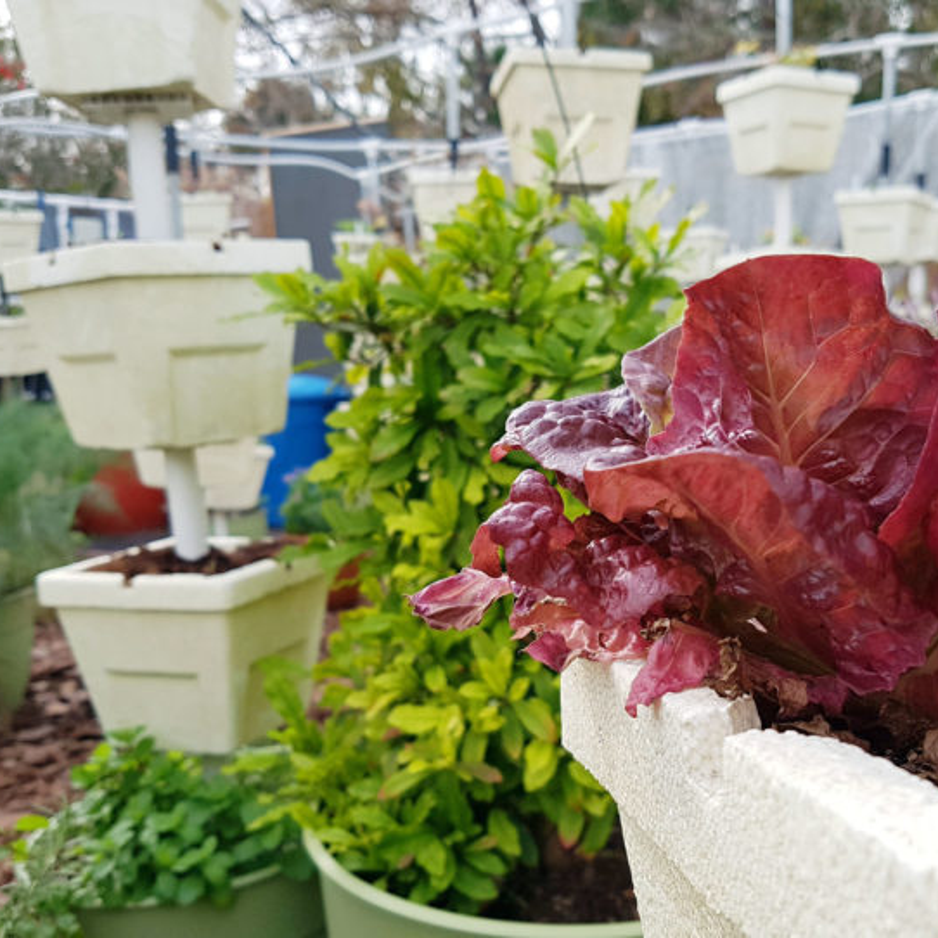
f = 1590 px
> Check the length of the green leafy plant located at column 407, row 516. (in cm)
53cm
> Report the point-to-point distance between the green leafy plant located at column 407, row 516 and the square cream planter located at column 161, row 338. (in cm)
39cm
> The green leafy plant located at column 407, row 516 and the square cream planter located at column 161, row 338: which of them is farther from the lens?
The square cream planter
